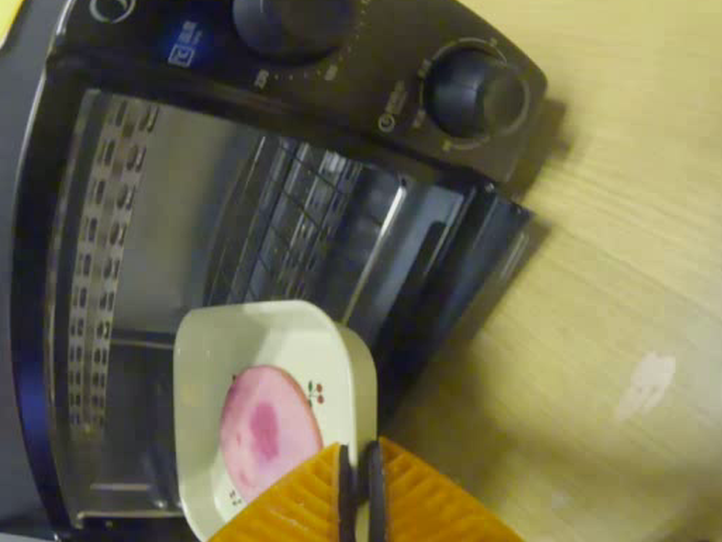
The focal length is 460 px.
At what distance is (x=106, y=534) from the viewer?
0.581 feet

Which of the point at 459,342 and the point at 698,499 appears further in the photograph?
the point at 459,342

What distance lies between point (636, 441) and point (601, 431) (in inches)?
0.65

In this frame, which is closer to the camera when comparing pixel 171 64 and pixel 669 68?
pixel 171 64

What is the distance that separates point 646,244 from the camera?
0.497 feet

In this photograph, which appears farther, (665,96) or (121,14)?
(665,96)

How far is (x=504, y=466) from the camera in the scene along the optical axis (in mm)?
184

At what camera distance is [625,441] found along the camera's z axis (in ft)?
0.462

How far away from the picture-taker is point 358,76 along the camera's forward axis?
0.125m

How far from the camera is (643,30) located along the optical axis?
0.151m

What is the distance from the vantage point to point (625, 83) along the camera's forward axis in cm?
16.1

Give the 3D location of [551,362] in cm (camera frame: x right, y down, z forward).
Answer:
(8.1, 4.4, 17.8)

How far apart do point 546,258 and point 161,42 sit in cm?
17.5

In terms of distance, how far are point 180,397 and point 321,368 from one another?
10.4 centimetres

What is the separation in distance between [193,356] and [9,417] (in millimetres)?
555

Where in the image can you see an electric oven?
(237,176)

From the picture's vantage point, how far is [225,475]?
0.671 feet

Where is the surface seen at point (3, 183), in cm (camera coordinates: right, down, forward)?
(-40.9, -11.4, 38.8)
